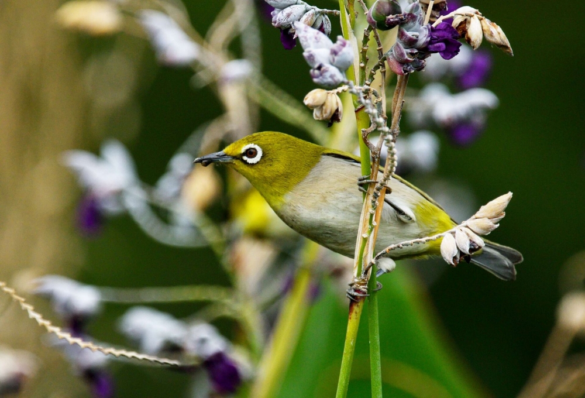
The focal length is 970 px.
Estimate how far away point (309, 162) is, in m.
0.344
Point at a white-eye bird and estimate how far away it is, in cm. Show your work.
Position in the image: (340, 199)
Edges: (199, 157), (515, 270)
Apparent size = sqrt((515 - 199)^2 + (270 - 157)^2) = 336 px
Physical size ≈ 11.7 cm
Distance from the camera = focal length * physical size / apparent size = 970 * 11.7 / 336 = 33.8 cm
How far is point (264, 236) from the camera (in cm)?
43.0
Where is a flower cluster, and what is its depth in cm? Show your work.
Position in the image: (186, 343)
Edges: (125, 314), (245, 374)
Apparent size = sqrt((245 - 125)^2 + (374 - 314)^2) = 134 px
Physical size ≈ 5.3 cm
Distance from the camera = focal length * physical size / apparent size = 970 * 5.3 / 134 = 38.4 cm
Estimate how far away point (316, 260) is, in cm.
40.2
